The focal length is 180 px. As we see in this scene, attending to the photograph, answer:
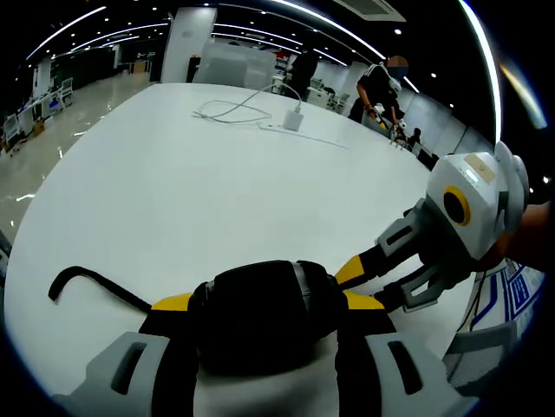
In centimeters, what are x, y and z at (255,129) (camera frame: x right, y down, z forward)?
(-4.1, -19.3, 39.8)

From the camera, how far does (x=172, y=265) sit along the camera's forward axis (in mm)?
142

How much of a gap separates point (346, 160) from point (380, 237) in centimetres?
34.0

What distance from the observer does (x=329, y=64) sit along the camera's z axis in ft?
14.878

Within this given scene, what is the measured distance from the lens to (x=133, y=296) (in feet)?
0.314

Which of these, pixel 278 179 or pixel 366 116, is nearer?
pixel 278 179

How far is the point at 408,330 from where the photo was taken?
0.153 m

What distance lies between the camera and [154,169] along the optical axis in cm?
21.5

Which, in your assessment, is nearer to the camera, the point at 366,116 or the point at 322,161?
the point at 322,161

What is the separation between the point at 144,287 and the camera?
119mm

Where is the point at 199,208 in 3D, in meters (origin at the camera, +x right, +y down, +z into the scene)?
(-0.083, -0.003, 0.196)

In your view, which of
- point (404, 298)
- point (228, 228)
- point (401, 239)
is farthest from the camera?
point (228, 228)

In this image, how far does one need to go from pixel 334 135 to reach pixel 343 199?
37.8 cm

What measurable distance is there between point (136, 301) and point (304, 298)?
121 mm

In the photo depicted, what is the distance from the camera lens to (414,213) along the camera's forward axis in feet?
0.430

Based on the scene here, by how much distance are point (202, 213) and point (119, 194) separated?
0.390 feet

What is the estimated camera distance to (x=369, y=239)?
24.8 cm

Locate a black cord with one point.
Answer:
(80,270)
